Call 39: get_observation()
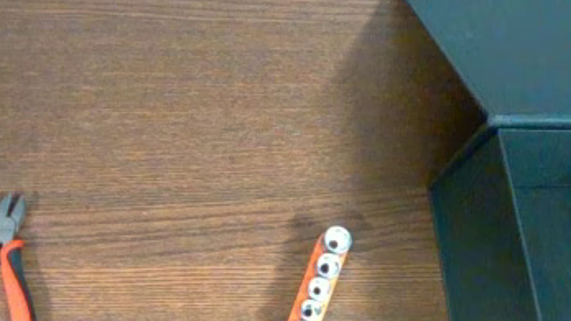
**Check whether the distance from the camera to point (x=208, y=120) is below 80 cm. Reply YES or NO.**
YES.

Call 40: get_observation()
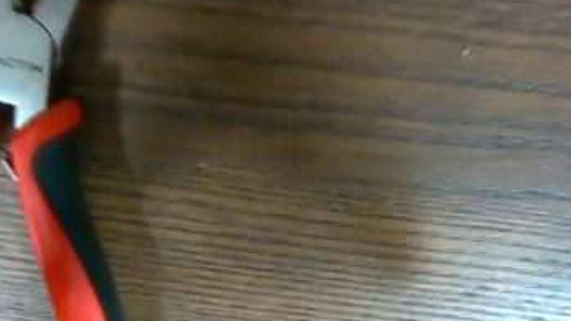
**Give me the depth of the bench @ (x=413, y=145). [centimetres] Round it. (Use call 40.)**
11 cm.

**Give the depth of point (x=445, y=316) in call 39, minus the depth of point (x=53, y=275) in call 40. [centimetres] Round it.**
22 cm.

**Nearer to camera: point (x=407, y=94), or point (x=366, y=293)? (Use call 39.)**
Point (x=366, y=293).

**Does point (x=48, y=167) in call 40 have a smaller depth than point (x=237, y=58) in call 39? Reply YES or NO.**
YES.

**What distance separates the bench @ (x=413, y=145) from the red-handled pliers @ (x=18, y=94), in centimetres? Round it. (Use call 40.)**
7 cm.

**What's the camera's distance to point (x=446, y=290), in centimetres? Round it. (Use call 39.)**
32 cm.

